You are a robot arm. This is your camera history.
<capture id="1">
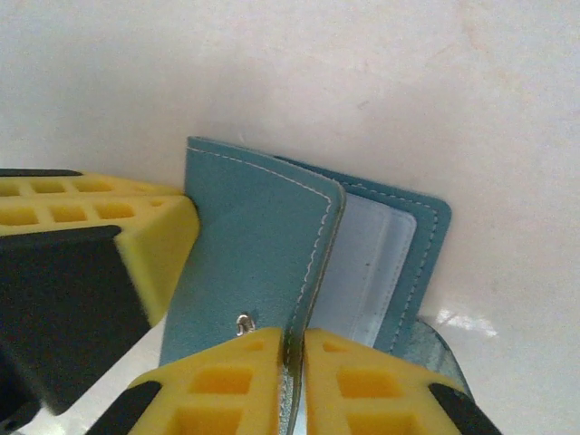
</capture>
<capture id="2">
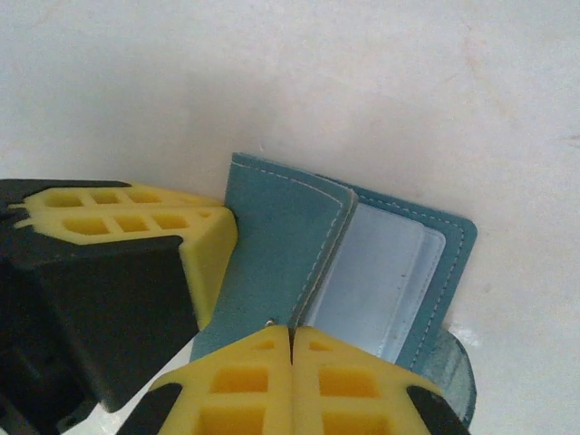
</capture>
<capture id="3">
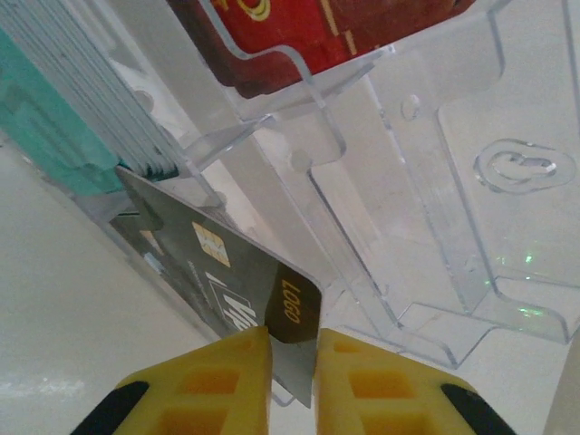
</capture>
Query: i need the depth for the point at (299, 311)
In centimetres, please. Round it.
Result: 7 centimeters
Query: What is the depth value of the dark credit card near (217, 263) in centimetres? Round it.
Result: 8 centimeters
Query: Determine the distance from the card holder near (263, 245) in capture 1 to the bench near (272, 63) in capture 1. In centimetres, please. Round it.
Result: 6 centimeters
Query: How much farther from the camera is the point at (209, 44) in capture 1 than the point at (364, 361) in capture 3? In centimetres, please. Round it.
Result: 4 centimeters
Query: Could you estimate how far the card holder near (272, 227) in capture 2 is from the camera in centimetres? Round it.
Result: 13 centimeters
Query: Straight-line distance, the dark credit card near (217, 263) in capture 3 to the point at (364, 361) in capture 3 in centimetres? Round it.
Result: 4 centimeters
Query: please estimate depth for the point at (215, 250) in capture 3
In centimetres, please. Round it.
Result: 8 centimeters
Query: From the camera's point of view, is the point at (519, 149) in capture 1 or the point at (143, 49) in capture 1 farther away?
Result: the point at (143, 49) in capture 1
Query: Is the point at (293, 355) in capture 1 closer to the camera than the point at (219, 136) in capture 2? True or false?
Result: true
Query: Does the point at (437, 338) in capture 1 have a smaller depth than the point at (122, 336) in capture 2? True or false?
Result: false
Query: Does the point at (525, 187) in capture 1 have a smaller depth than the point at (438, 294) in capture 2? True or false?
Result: true
